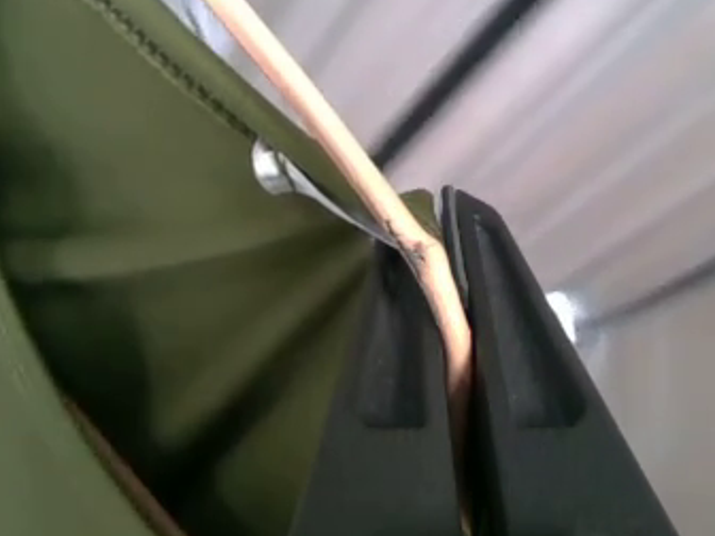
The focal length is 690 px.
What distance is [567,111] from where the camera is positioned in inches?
48.48

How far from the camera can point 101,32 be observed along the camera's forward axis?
18.7 cm

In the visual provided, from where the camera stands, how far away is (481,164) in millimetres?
1378

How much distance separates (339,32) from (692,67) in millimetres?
593

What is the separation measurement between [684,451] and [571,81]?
752 mm

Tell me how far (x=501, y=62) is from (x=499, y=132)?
0.171 m

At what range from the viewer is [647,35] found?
1.067 m

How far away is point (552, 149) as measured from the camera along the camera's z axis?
1.317 meters

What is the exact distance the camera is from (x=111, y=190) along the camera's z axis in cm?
20.1

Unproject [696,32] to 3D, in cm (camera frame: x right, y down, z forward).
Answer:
(54.0, -37.4, 105.1)

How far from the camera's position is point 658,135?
49.10 inches

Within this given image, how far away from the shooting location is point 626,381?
151.6 cm

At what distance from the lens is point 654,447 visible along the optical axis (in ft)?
4.578

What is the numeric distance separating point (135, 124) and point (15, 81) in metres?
0.047

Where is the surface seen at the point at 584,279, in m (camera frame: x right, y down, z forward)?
(0.563, 0.026, 1.689)

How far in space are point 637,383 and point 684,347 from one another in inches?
5.14

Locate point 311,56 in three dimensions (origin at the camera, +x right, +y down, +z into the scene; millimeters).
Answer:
(-79, -371, 1184)

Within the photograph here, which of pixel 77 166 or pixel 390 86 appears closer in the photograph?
pixel 77 166

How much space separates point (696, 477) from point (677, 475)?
42 mm
